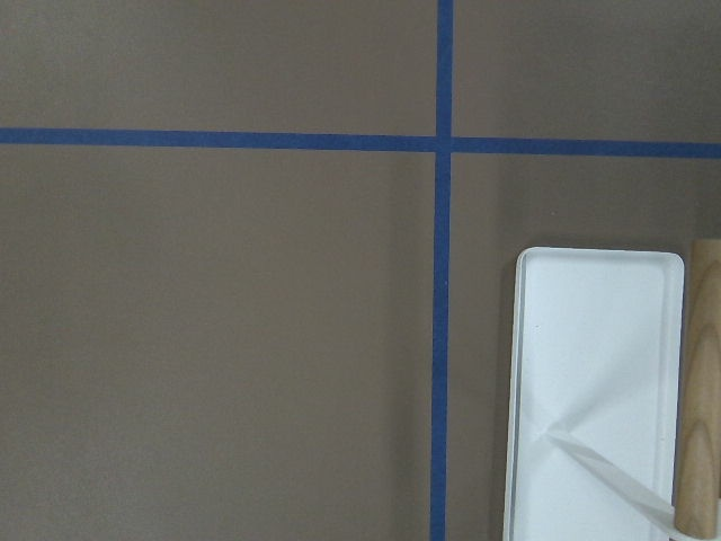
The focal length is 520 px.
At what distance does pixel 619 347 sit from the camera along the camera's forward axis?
0.340 metres

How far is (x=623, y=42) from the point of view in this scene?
1.109 feet

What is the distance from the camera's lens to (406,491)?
33.8 cm

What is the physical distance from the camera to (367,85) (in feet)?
1.095

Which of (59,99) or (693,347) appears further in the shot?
(59,99)

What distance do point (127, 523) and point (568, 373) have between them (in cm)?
29.8

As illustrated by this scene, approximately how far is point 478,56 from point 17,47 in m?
0.291

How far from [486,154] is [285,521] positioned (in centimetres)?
26.8

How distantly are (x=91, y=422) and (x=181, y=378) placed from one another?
0.063 metres

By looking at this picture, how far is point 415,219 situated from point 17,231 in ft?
0.824

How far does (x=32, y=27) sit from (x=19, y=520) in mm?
312

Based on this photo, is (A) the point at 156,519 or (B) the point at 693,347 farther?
(A) the point at 156,519

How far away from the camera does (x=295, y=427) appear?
336mm

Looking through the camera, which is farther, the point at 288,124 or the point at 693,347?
the point at 288,124

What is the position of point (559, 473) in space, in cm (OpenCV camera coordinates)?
(12.8, 13.0, 33.9)

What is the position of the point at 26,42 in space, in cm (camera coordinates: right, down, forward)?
(-21.0, -14.5, 32.7)

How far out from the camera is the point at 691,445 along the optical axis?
206mm

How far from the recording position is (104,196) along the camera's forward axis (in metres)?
0.330

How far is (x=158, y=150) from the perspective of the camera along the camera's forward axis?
0.331m

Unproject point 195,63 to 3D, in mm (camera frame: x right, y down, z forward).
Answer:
(-105, -133, 331)

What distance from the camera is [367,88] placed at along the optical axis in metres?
0.334
